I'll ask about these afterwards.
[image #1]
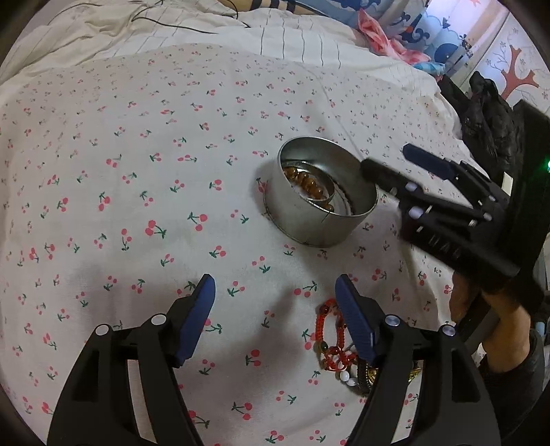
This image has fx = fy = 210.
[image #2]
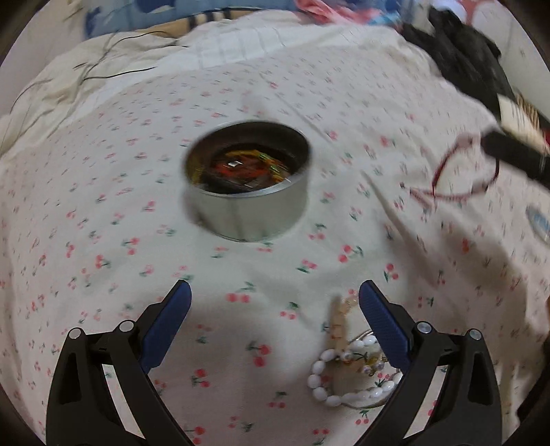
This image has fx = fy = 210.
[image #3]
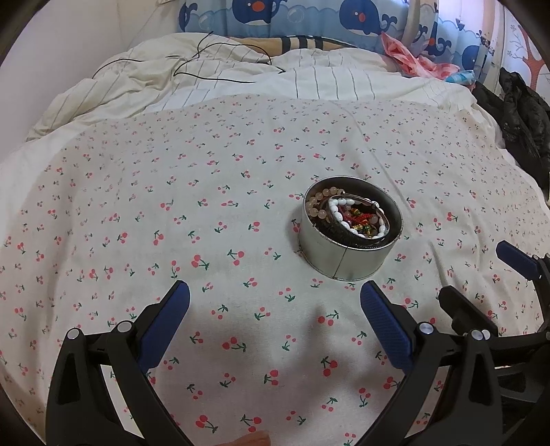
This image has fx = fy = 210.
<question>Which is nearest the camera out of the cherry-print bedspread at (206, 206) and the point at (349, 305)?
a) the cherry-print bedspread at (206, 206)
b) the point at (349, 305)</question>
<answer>b</answer>
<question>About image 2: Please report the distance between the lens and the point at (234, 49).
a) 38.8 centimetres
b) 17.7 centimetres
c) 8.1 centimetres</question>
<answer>a</answer>
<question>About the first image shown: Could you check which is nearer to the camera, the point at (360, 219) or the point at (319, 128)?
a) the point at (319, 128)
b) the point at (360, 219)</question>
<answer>b</answer>
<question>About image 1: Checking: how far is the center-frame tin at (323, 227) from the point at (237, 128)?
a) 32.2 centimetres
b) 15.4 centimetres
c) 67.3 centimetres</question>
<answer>b</answer>
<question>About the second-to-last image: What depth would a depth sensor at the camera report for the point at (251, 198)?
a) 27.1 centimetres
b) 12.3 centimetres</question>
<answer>b</answer>
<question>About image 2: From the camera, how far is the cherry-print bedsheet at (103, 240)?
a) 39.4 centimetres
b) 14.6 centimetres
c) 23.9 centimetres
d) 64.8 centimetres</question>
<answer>b</answer>
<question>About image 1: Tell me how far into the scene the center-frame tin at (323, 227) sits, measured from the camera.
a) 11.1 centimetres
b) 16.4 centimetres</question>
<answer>b</answer>
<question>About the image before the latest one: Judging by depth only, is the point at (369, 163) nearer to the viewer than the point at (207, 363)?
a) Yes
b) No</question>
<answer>b</answer>
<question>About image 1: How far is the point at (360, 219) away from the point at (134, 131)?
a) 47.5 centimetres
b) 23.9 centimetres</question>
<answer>b</answer>
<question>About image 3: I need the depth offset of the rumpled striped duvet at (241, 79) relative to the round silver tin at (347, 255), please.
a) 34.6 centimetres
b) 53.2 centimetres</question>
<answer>a</answer>
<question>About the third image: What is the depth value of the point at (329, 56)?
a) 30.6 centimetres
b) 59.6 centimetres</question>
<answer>b</answer>
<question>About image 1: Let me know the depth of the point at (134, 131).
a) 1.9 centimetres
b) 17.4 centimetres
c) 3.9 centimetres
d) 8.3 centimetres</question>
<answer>b</answer>
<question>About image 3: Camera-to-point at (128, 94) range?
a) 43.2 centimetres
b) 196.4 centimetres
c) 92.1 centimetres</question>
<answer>a</answer>
